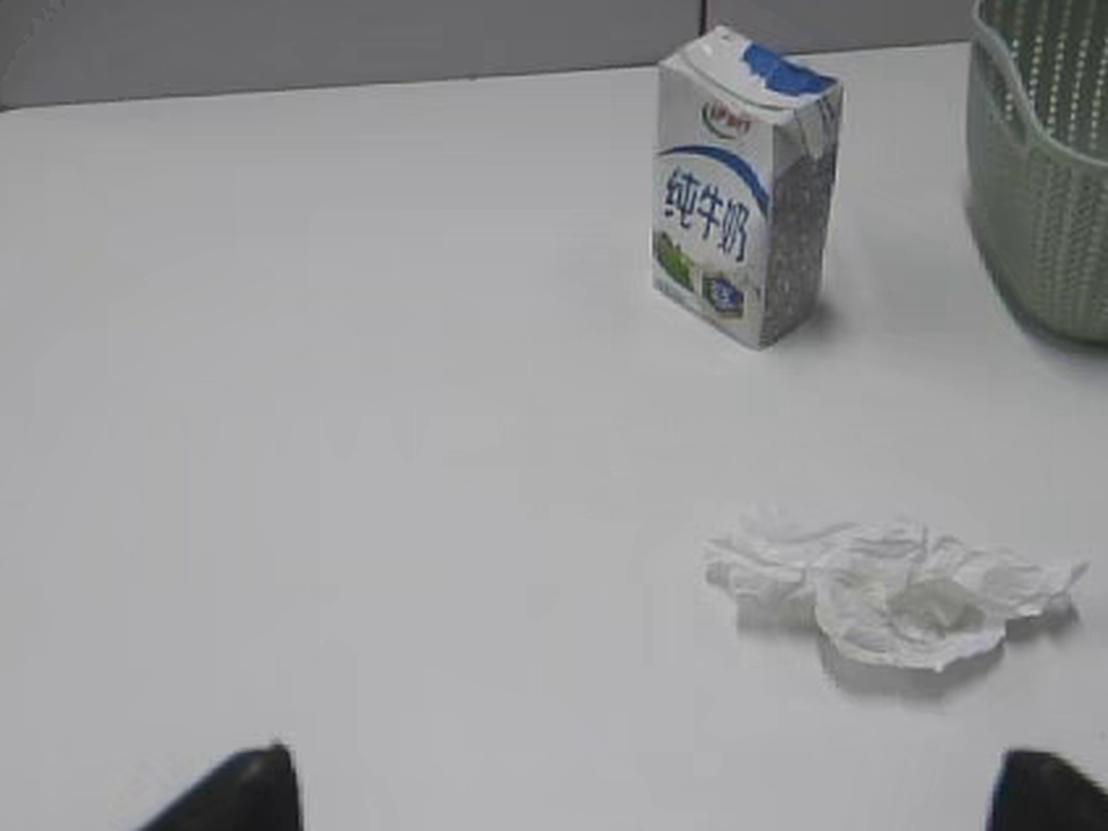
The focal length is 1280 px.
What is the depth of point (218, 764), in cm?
40.6
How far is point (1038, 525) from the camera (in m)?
0.464
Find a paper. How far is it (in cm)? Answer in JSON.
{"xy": [904, 596], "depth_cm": 42.4}
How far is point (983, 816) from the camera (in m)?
0.386
